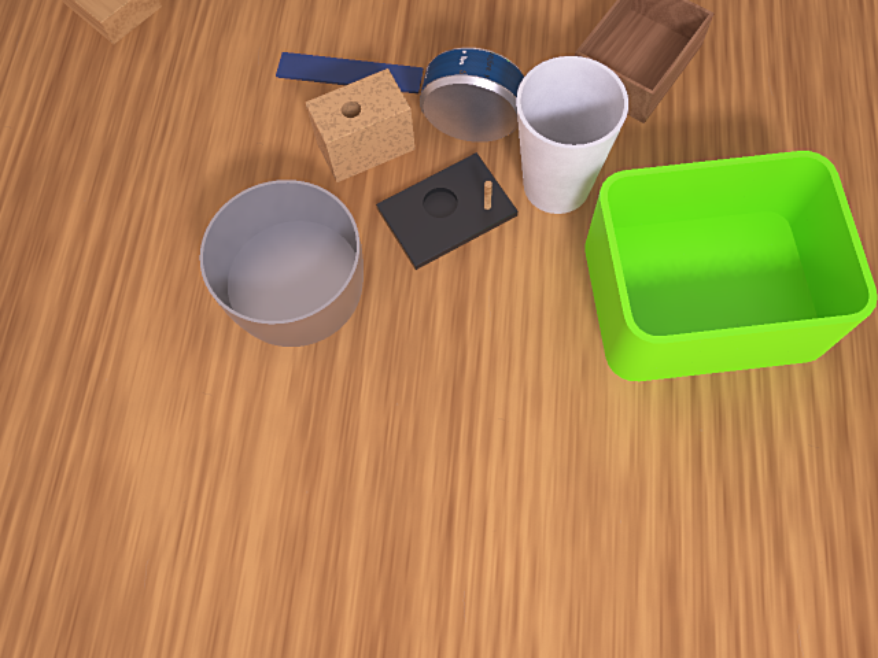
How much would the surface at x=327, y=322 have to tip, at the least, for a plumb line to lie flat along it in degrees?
4
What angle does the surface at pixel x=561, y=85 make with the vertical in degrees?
6
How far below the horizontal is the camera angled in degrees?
69
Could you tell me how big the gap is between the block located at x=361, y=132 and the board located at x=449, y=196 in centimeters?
3.4
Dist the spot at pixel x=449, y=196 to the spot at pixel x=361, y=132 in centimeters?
9.1
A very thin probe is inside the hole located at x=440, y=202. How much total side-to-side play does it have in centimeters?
2.9
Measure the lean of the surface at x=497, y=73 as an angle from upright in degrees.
63
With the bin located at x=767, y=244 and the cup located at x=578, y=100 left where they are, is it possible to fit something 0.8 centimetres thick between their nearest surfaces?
Yes
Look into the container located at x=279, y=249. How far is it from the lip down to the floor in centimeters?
5.4
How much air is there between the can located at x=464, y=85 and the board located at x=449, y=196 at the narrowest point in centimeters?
1.2
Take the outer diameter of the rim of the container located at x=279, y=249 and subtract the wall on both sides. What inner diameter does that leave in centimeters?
11.4
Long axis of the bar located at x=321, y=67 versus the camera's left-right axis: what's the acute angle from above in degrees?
9
